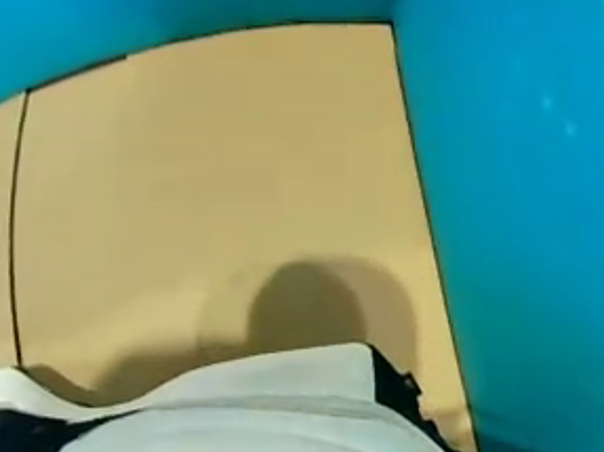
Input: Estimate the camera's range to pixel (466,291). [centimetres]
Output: 17.2 cm
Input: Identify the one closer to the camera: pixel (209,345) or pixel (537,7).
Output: Pixel (537,7)
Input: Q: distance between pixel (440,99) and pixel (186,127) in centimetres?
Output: 11.8 cm
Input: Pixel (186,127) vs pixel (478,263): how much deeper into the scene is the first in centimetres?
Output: 5.2 cm
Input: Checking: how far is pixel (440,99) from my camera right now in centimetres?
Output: 18.0 cm
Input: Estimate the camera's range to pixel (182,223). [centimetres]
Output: 19.7 cm
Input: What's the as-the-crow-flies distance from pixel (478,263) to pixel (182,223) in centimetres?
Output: 12.9 cm
